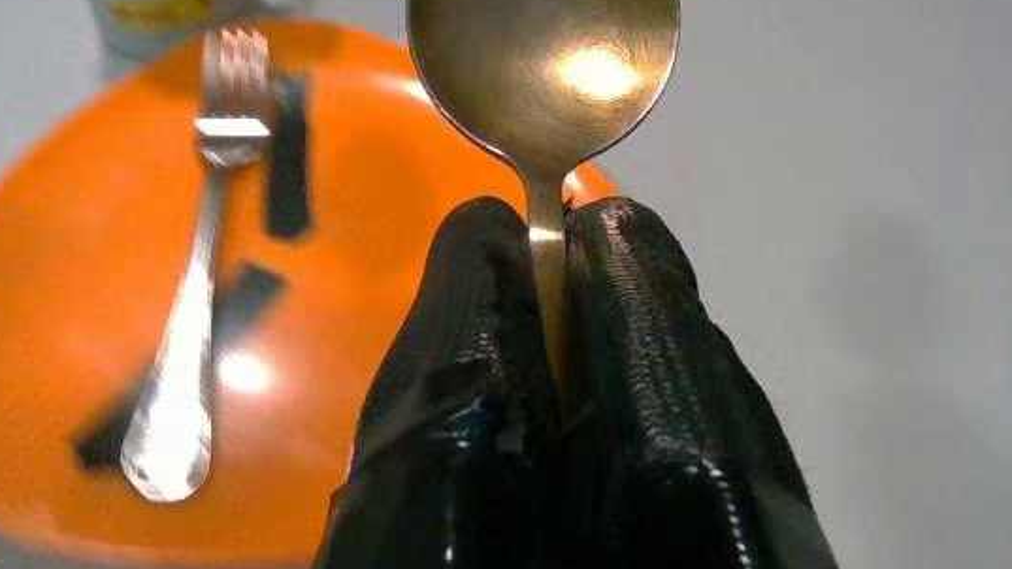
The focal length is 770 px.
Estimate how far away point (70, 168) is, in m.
0.275
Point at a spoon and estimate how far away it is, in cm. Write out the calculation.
Pixel: (543, 6)
Endpoints: (465, 134), (679, 37)
Size in pixels = √((679 − 465)² + (134 − 37)²) = 235 px
True size ≈ 3.9 cm
Distance = focal length × true size / size in pixels = 770 × 3.9 / 235 = 12.8 cm
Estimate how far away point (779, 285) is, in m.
0.281
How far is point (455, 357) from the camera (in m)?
0.066
